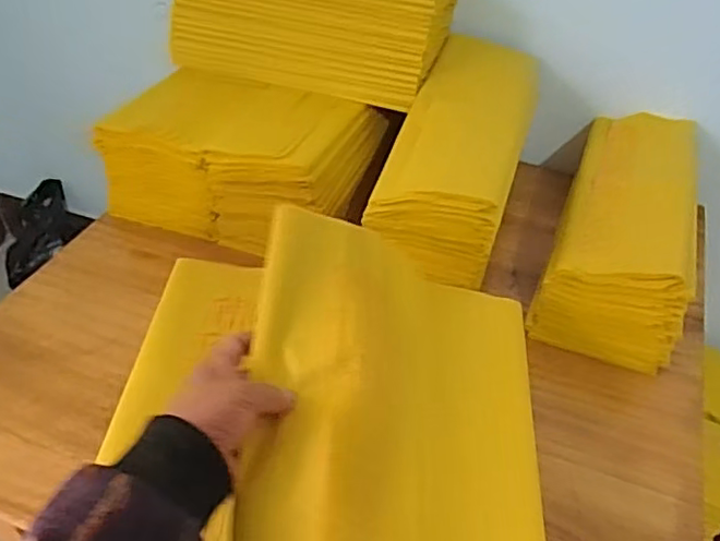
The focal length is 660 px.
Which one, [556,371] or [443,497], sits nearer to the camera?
[443,497]

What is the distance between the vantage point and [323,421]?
41.9cm

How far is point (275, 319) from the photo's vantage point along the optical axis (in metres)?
0.47

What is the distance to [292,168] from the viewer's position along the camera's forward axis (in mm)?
632

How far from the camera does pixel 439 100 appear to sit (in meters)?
0.69

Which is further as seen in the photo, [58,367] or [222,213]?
[222,213]

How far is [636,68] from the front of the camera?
1389 millimetres

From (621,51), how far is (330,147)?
1.01 metres

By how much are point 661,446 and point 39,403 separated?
21.19 inches

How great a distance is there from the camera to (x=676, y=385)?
61.2 cm

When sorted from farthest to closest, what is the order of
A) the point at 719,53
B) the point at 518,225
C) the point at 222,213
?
the point at 719,53
the point at 518,225
the point at 222,213

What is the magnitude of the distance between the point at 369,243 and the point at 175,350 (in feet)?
0.62

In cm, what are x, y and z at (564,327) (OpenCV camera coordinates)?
(19.5, 5.4, 62.4)

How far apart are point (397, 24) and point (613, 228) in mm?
318

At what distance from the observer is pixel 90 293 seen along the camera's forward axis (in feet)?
2.17

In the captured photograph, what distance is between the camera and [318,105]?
2.378 feet

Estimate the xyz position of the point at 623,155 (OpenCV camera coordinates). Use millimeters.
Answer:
(286, -125, 712)

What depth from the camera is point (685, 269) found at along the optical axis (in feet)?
1.88

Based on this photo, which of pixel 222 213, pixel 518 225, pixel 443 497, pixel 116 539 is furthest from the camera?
pixel 518 225

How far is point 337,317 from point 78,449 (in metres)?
0.25

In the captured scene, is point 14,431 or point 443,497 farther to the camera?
point 14,431

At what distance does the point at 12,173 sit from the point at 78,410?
87.5cm

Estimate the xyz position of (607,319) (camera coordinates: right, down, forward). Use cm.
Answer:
(22.8, 4.5, 60.4)
